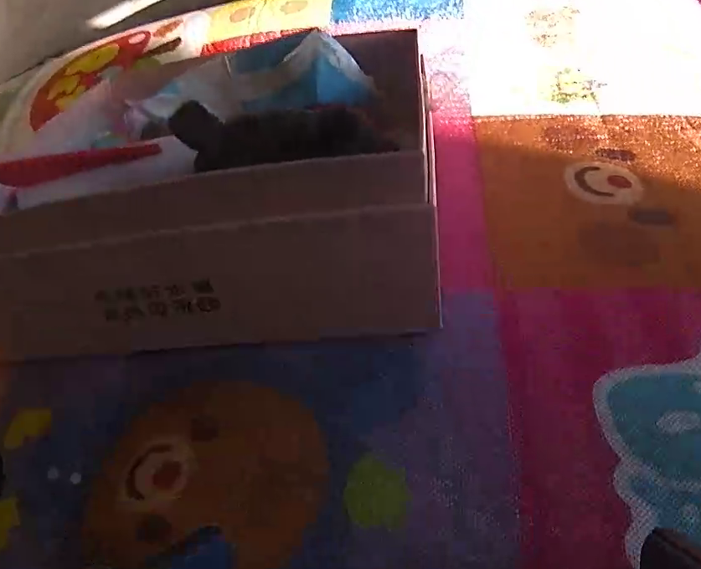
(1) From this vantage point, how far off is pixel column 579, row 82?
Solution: approximately 369 mm
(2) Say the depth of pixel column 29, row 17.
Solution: approximately 1368 mm
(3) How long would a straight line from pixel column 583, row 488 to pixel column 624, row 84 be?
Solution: approximately 310 mm
